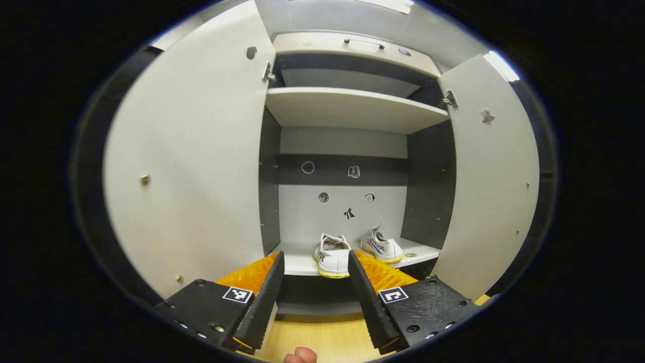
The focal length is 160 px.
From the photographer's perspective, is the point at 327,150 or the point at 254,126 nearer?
the point at 254,126

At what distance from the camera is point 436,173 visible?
1.299ft

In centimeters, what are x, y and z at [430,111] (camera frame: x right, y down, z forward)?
(28.1, -21.3, 30.5)

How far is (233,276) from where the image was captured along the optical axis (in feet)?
0.29

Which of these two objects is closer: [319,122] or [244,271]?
[244,271]

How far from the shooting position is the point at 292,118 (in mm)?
466

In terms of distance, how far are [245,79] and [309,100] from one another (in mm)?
188

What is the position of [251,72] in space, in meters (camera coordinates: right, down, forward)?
(-0.113, -0.203, 0.181)

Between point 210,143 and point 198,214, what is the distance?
0.08 meters

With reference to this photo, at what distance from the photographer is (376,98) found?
0.30 meters

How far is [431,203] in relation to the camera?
41.5cm

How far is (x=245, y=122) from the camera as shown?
21.1 cm

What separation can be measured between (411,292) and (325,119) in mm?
511

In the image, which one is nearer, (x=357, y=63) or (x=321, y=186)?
(x=357, y=63)

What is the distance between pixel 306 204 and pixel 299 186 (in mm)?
79

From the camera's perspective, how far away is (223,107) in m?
0.14

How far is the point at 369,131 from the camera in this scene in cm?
55.5

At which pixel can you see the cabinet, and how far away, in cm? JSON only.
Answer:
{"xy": [352, 108], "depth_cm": 37.0}
